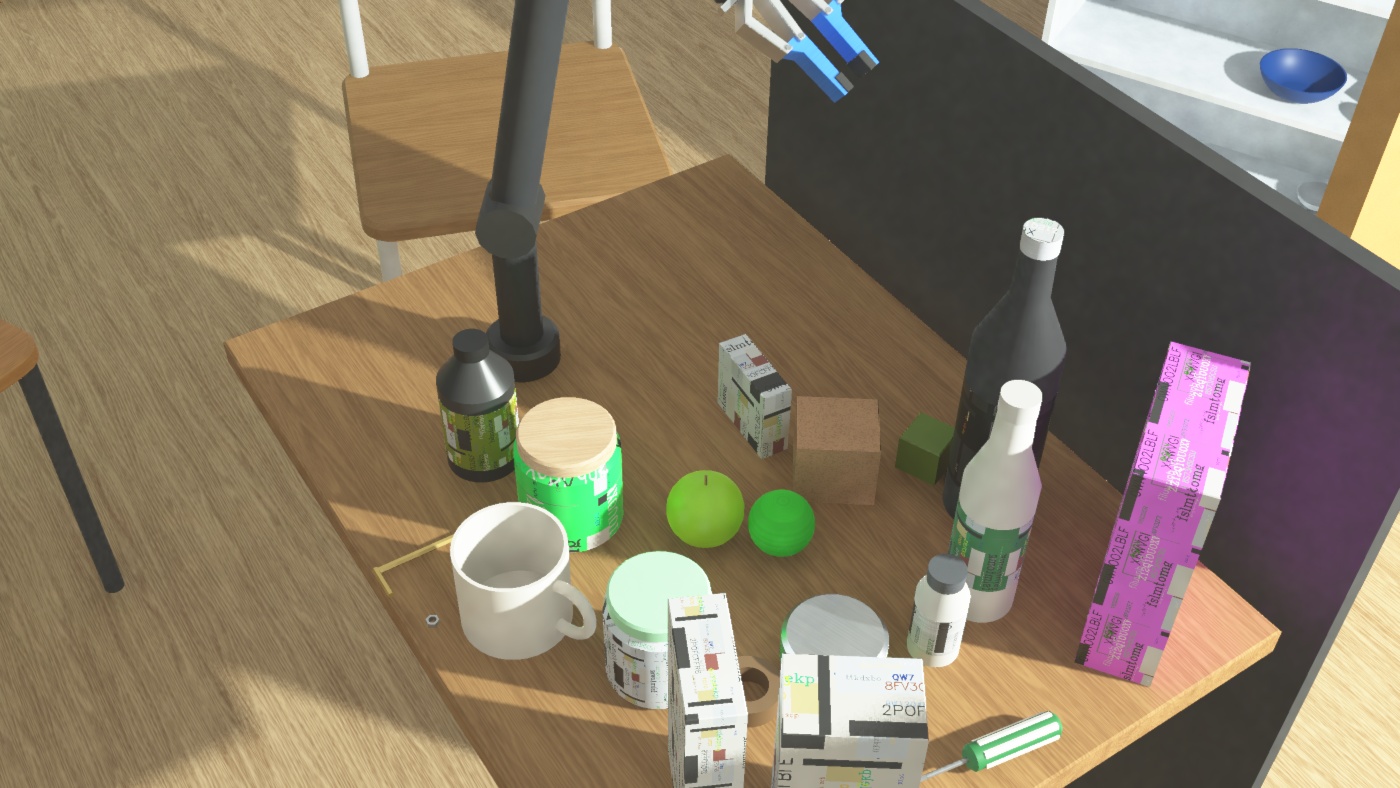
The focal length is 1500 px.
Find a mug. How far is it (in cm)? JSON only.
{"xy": [516, 561], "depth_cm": 124.9}
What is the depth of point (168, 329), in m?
2.556
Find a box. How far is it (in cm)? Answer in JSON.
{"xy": [754, 396], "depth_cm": 132.5}
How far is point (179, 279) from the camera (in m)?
2.653
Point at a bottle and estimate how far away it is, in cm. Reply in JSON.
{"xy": [939, 612], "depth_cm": 114.9}
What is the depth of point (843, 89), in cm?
120.0
